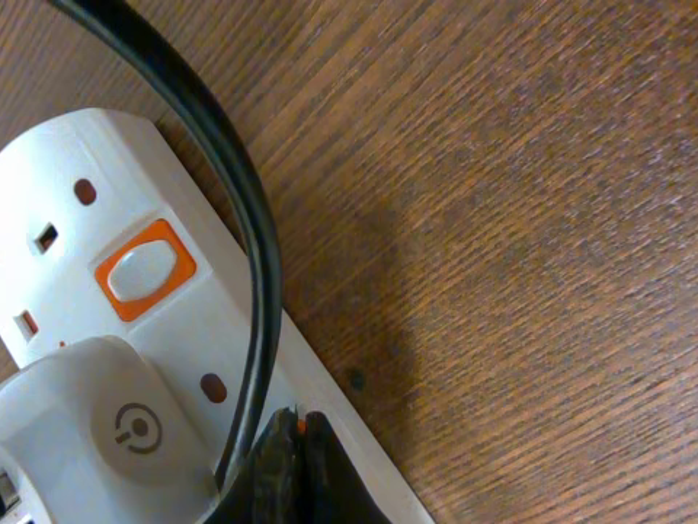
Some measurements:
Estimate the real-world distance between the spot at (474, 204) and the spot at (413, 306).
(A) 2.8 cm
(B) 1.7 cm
A
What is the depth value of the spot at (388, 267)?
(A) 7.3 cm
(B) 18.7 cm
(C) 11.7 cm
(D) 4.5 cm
C
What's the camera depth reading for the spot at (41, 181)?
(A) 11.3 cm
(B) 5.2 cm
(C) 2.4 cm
A
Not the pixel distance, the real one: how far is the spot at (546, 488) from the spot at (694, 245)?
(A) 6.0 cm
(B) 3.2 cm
A
